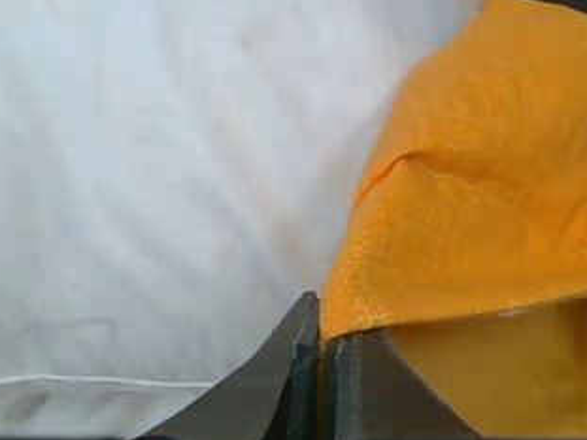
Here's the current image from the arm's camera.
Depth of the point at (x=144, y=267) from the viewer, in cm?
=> 25.7cm
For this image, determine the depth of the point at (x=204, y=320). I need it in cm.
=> 26.9cm
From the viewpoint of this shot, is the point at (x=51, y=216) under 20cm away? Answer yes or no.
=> No
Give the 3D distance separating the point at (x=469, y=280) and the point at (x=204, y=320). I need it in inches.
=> 5.2in
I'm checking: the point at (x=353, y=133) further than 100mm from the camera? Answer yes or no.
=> Yes
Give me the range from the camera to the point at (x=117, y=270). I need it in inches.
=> 10.2in
